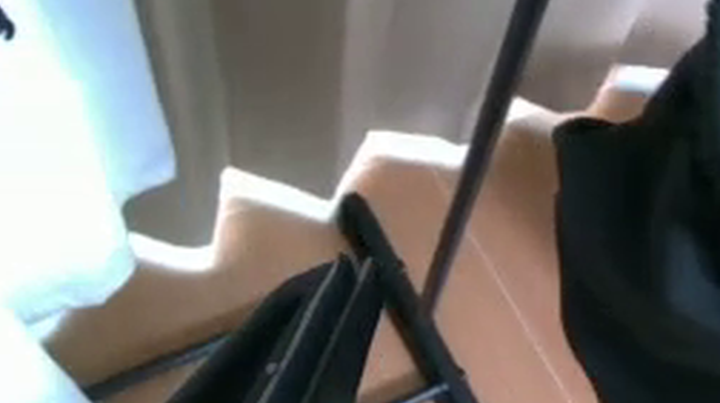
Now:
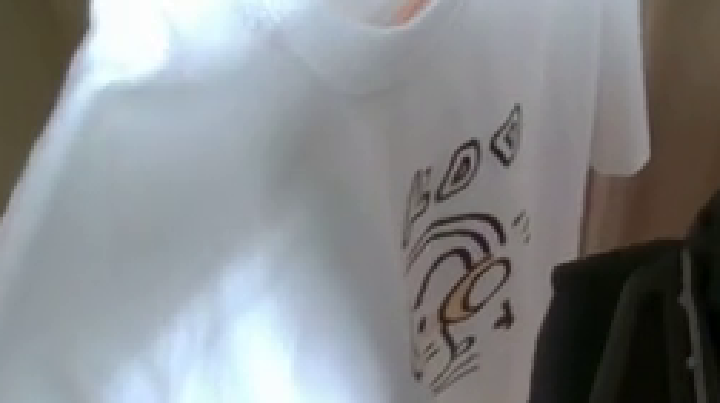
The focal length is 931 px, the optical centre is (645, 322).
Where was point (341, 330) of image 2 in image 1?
out of view
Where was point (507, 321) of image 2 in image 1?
[3, 29]
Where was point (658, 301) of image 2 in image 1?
on the gripper
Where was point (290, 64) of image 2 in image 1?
out of view
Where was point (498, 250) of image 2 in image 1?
out of view
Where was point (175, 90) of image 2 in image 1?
out of view
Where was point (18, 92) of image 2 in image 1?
out of view
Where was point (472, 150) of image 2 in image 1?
out of view
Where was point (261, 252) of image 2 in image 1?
out of view
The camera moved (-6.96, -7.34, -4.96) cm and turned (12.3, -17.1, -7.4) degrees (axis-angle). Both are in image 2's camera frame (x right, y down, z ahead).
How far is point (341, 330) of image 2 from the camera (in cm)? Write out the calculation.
In image 1: out of view, so can't triangulate
Estimated depth: about 34.5 cm
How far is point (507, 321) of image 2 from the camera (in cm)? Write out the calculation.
In image 1: (3, 29)
Lens distortion: too large to triangulate
Estimated depth: about 64.8 cm
